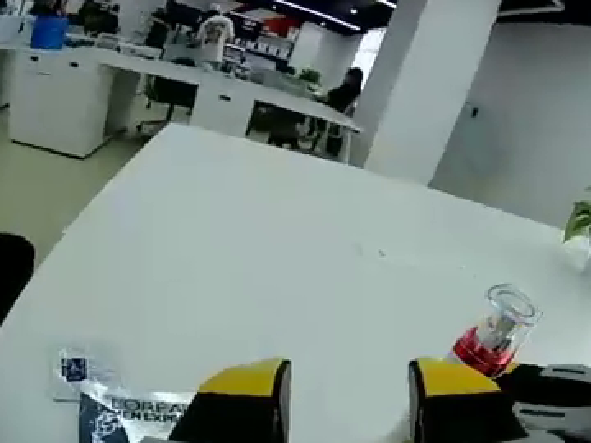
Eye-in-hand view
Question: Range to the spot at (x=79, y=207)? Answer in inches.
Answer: 67.6 in

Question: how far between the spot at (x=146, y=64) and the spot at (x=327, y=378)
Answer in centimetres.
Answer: 273.4 cm

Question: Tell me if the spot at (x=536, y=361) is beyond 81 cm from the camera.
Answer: No

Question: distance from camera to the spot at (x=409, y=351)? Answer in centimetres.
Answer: 36.7 cm

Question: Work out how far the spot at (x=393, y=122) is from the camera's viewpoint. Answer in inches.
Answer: 103.6 in

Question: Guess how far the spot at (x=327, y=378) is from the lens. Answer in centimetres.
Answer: 30.7 cm

